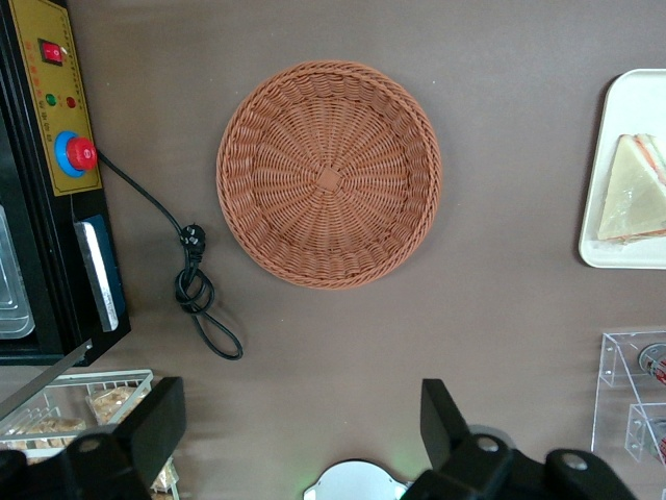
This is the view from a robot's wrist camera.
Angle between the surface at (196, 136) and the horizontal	0 deg
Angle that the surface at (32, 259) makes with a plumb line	83 deg
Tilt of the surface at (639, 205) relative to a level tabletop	78 deg
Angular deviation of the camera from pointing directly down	15 deg
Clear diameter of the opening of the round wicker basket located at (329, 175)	27.3 centimetres
